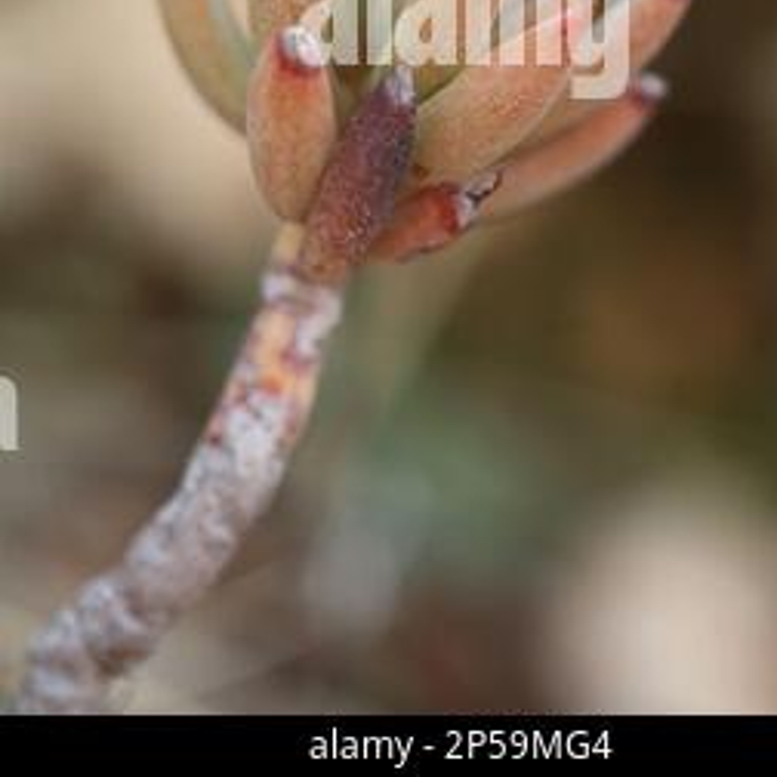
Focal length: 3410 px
Q1. how far away is the succulent rosette at pixel [393, 112] from the camera in this shot
A1. Approx. 167 millimeters

Q2. how far away is the dried leaf at pixel [362, 180] from the camera in this shot
A2. Approx. 169 millimeters

Q3. how far away is the plant stem at pixel [195, 507] from the camera in this shot
A3. Approx. 174 millimeters

Q4. how far away is the spot at [349, 205] from the camera in this shot
A4. Approx. 171 millimeters

Q5. how far away is the spot at [282, 405] from the camera in this shot
A5. Approx. 175 millimeters

Q6. how far away is the spot at [402, 118] from the camera in this shot
A6. Approx. 167 millimeters

